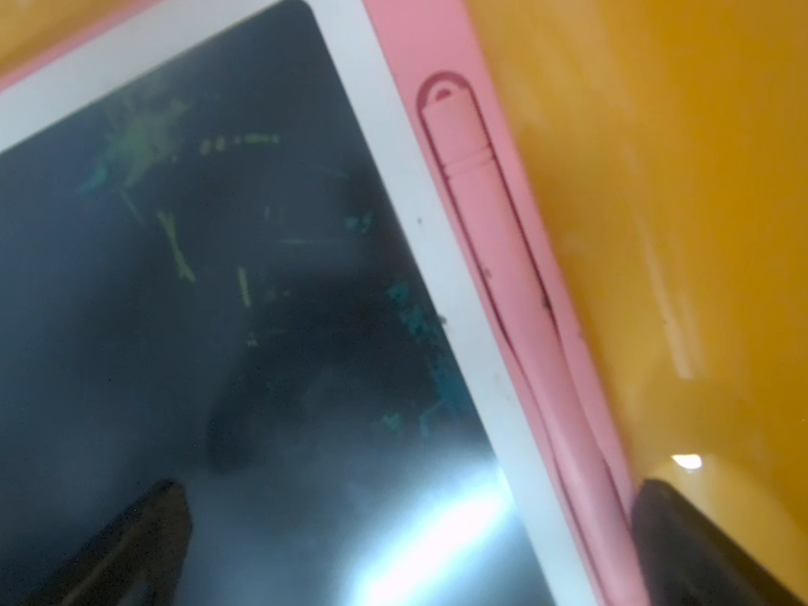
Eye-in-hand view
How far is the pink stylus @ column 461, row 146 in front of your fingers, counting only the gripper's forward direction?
1.9 cm
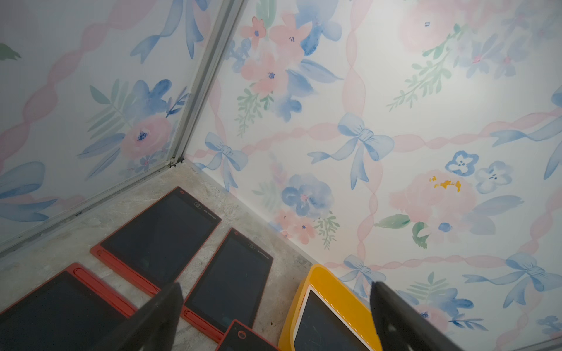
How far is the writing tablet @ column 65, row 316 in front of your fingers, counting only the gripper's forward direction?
9.8 cm
